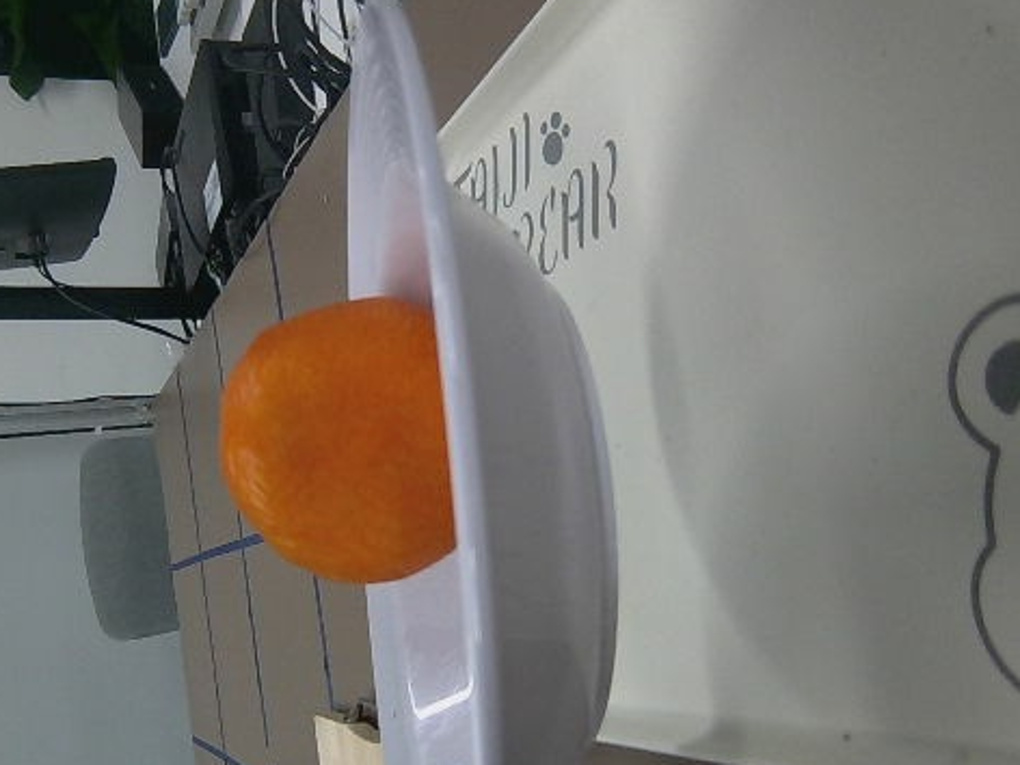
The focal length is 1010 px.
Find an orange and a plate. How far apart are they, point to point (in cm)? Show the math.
Orange: at (331, 420), depth ~ 16.7 cm
Plate: at (495, 638), depth ~ 13.0 cm
Gap across the image ~ 3.9 cm
Depth gap = 16.7 - 13.0 = 3.7 cm
Distance = sqrt(gap across the image**2 + depth gap**2) = sqrt(3.9**2 + 3.7**2) = 5.4 cm
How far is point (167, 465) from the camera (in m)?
1.34
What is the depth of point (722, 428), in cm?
31.1
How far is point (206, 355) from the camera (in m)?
1.04
